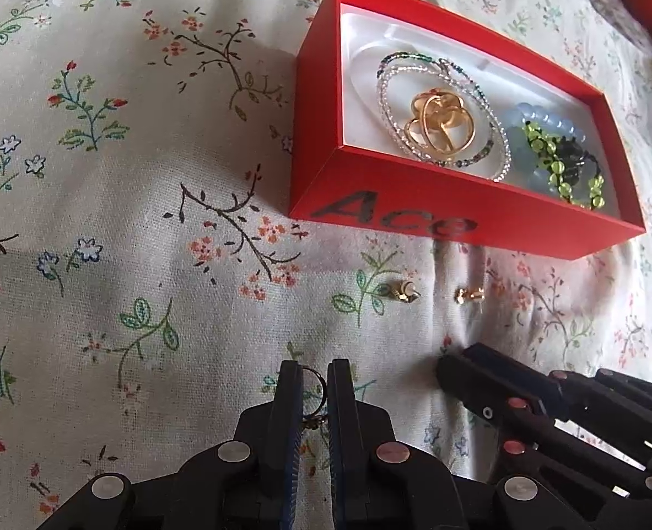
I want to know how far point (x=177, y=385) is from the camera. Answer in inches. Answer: 5.0 in.
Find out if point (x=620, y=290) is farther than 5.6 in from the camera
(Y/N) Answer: Y.
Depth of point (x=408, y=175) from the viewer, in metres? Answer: 0.128 m.
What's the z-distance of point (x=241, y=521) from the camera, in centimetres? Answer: 6.3 cm.
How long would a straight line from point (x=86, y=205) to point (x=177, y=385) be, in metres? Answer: 0.071 m.
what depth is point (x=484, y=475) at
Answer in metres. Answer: 0.159 m.
